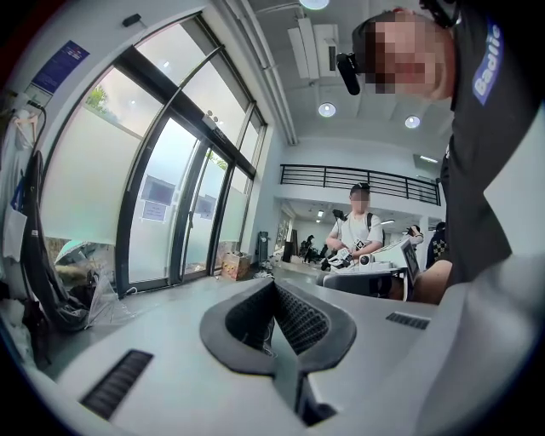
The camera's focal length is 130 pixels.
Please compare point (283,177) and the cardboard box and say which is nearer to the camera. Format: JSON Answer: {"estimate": "cardboard box"}
